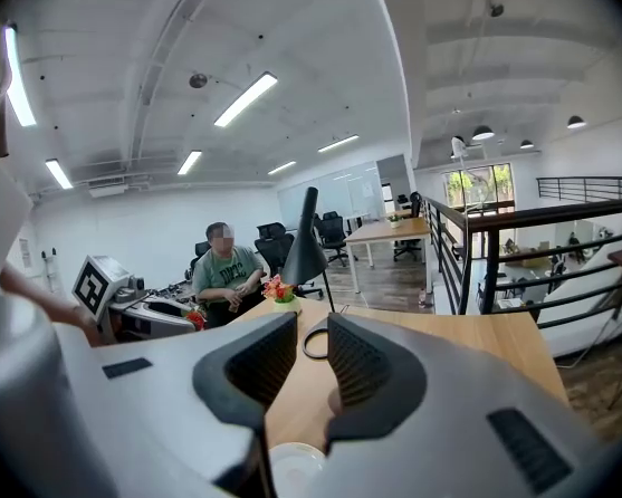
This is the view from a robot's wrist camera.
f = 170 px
> Can you tell how far the spot at pixel (173, 213) is from the camera, in m? A rough figure will do.
4.1
> Give me the range from the camera to the spot at pixel (373, 165). (in m) A rough figure will do.
4.6
> Please determine how far apart the spot at pixel (340, 309) and the spot at pixel (173, 213) are. (in m) A rough figure will do.
5.5
